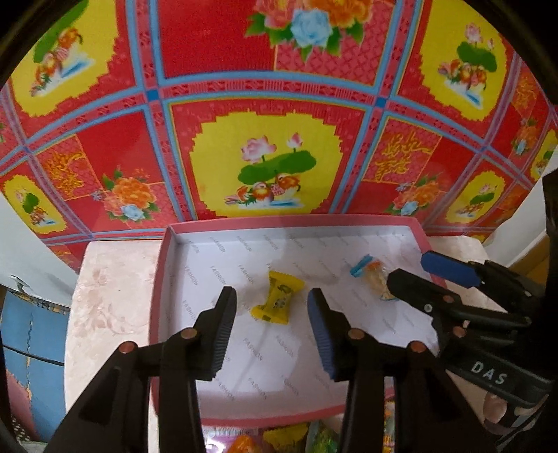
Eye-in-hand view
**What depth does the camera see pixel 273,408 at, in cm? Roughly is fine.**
13 cm.

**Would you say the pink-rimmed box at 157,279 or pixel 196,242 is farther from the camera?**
Pixel 196,242.

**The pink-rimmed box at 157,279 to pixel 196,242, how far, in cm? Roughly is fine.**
6 cm.

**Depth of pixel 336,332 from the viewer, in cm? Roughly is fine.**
8 cm.

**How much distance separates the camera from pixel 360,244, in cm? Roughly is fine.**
23 cm.

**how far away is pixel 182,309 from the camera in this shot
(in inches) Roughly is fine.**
7 in.

